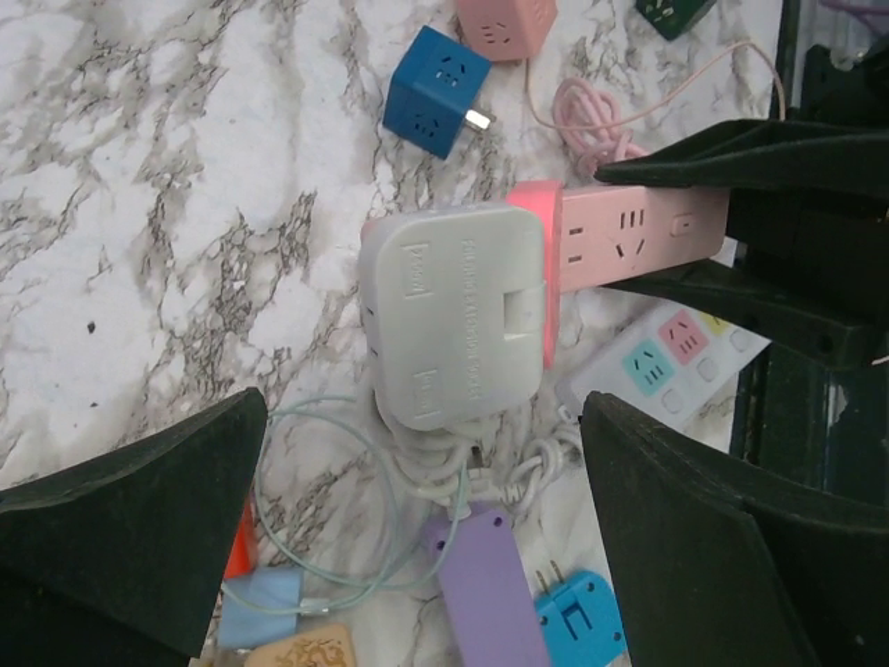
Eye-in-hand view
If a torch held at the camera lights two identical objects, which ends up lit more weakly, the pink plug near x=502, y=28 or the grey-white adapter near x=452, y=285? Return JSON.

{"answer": "the pink plug"}

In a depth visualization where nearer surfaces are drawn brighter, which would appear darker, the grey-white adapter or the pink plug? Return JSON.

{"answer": "the pink plug"}

